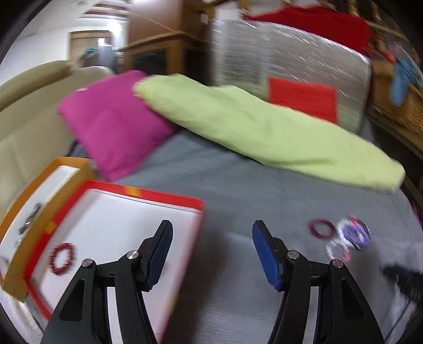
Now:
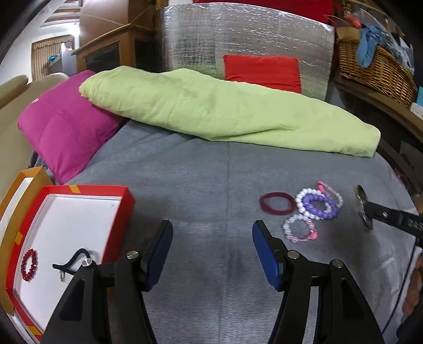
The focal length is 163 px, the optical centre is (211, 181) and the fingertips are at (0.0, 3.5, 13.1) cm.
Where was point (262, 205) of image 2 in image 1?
[310, 229]
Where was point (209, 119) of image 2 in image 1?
[265, 144]
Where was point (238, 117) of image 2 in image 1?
[289, 146]
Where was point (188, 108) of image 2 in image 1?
[247, 130]
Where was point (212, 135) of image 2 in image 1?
[267, 160]
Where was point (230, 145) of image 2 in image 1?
[281, 172]
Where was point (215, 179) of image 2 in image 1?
[272, 202]
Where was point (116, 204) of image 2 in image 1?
[189, 216]
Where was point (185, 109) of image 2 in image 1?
[244, 131]
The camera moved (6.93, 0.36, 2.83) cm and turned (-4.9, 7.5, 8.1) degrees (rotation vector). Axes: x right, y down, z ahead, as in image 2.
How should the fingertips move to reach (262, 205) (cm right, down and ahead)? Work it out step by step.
Match in image 1: (310, 229)
Lens distortion: too large to triangulate
Depth by eye: about 21.8 cm
Right of the camera: about 7.2 cm
Down from the camera: about 3.3 cm
From the fingertips = (right, down, depth) - fingertips = (7.2, 3.3, 21.8) - (0.0, 3.5, 13.1) = (7.2, -0.2, 8.7) cm
Would the fingertips close on that exact spot? no
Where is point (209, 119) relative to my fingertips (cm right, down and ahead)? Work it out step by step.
Match in image 1: (265, 144)
Lens distortion: too large to triangulate
Depth by eye: about 32.1 cm
Right of the camera: about -0.4 cm
Down from the camera: about -12.9 cm
From the fingertips = (right, down, depth) - fingertips = (-0.4, -12.9, 32.1) - (0.0, 3.5, 13.1) = (-0.4, -16.4, 19.0) cm
Would the fingertips close on that exact spot? no
